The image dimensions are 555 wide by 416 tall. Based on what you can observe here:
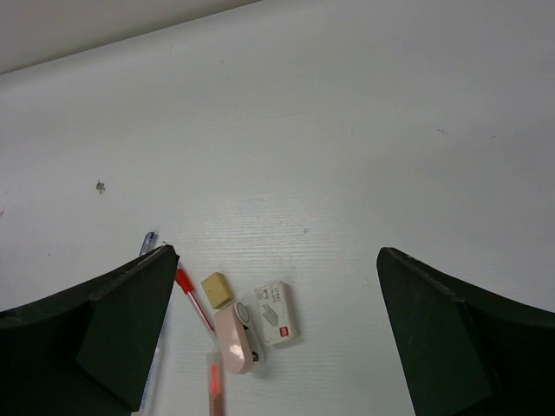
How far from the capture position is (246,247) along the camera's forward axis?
372 mm

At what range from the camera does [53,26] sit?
53.7cm

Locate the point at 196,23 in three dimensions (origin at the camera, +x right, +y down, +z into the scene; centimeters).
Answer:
(-11.7, -27.4, 50.8)

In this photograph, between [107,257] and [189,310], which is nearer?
[189,310]

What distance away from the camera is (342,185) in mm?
357

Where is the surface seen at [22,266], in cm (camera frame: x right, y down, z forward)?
(-35.6, 8.5, 47.8)

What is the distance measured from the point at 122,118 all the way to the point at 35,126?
188 millimetres

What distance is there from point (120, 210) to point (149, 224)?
5.6 cm

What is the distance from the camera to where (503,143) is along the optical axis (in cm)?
31.7

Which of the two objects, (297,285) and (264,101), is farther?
(264,101)

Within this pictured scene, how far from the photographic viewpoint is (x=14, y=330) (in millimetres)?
60

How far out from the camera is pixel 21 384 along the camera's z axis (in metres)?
0.063

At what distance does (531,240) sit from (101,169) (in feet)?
1.676

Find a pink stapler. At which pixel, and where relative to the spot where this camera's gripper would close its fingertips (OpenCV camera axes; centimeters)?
(236, 341), offset (-3.5, 10.2, 16.2)

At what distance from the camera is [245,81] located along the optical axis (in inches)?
17.45

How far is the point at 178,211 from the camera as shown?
41.6 cm

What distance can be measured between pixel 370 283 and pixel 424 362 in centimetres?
22.4

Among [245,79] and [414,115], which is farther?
[245,79]
